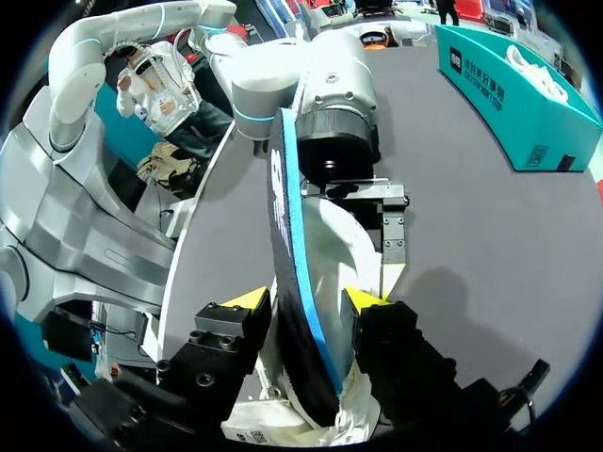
3D distance between point 260,127 and point 232,125: 343 millimetres.
farther from lens, point 355,201 or point 232,125: Point 232,125.
depth reading for point 252,229: 307 millimetres.
range to point 174,160: 1678 millimetres.
point 147,155 observed depth: 1616 millimetres.
point 234,174 camera range: 405 millimetres.
